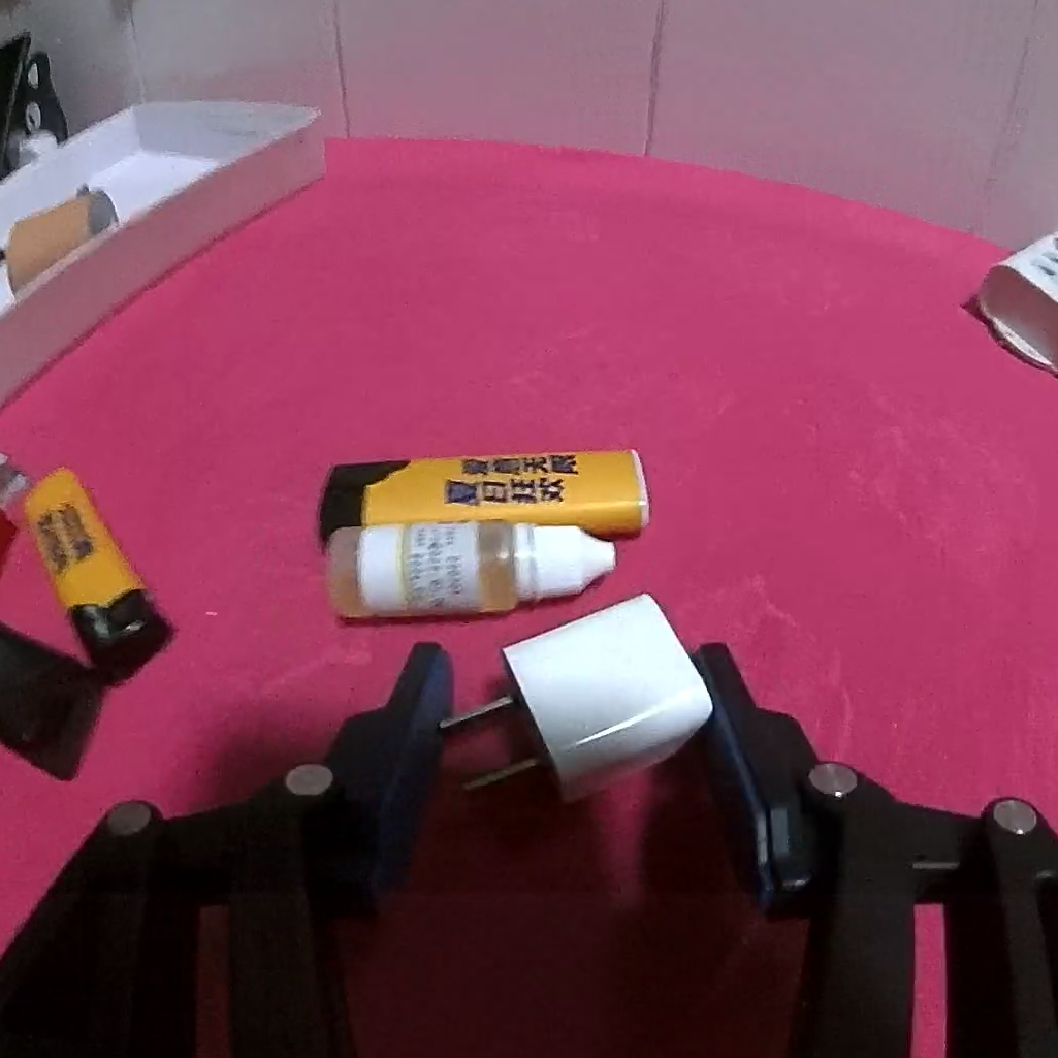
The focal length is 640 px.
Prompt: Which object has the greater depth, the white plug at (x=613, y=709) or the white adapter at (x=1052, y=301)?
Response: the white adapter

Prompt: Tell me the width of the dropper bottle at (x=463, y=575) in the real world.
Response: 0.019 m

Prompt: What's your best estimate of how long the dropper bottle at (x=463, y=575) is?
Response: 0.062 m

Prompt: Checking: how far is the white adapter at (x=1052, y=301) from the dropper bottle at (x=463, y=575)?
Response: 0.247 m

